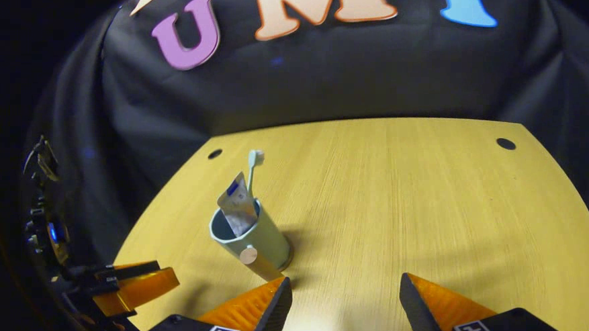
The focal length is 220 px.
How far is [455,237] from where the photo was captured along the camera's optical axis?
213 millimetres

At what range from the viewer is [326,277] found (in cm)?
23.7

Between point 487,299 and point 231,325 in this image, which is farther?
point 487,299

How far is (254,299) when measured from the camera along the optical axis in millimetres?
102

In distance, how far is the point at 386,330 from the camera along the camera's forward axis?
0.15 meters

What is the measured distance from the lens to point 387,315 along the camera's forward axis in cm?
16.6

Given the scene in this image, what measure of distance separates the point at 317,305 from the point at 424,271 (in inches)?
5.55

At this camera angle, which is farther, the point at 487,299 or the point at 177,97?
the point at 177,97

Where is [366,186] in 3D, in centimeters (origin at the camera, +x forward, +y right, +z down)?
(35.7, 12.4, 4.0)

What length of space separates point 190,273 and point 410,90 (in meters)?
0.70

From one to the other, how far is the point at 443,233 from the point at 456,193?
0.308 ft

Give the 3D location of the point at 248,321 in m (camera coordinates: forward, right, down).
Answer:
(0.078, -0.029, 0.083)

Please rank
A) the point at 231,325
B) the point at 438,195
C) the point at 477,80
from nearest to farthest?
1. the point at 231,325
2. the point at 438,195
3. the point at 477,80

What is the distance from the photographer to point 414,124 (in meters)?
0.50

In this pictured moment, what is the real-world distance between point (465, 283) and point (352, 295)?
141 mm

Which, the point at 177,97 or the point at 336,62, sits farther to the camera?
the point at 177,97

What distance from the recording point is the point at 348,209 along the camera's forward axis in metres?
0.32

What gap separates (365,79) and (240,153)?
0.42 meters

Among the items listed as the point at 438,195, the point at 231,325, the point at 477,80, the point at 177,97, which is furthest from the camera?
the point at 177,97

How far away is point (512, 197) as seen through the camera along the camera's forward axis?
214mm

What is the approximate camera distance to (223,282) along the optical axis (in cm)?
27.1

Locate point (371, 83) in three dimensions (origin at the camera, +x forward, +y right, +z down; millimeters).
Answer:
(526, 196, -262)

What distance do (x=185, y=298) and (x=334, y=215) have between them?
0.31 m
